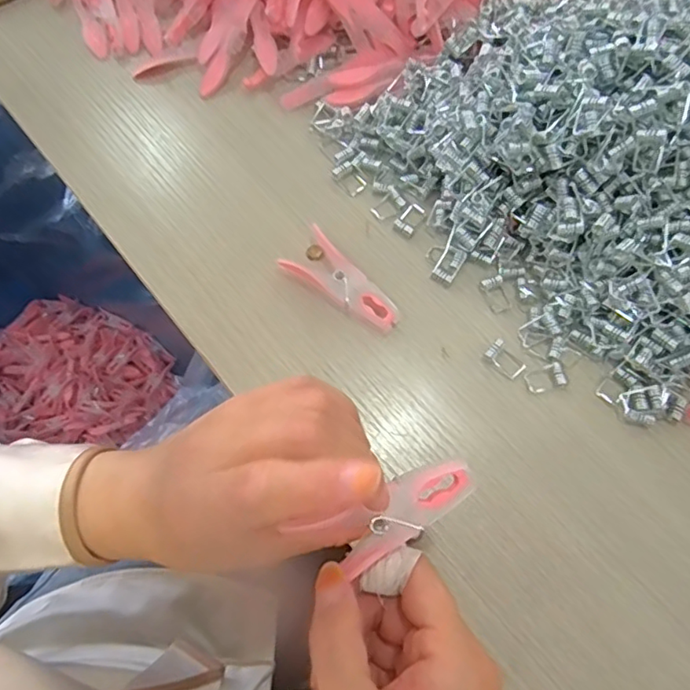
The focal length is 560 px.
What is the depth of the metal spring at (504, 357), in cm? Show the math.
Edge pixels: (490, 345), (521, 375)
Physical size: about 2.5 cm
Size in pixels = sqrt((521 - 490)^2 + (375 - 345)^2) = 43 px
Distance from the camera = focal length * physical size / size in pixels = 560 * 2.5 / 43 = 32.6 cm
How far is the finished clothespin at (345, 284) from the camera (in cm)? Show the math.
Edge pixels: (311, 246), (394, 327)
Physical size: about 7.1 cm
Size in pixels = sqrt((394 - 311)^2 + (327 - 246)^2) = 116 px
Distance from the camera = focal length * physical size / size in pixels = 560 * 7.1 / 116 = 34.3 cm
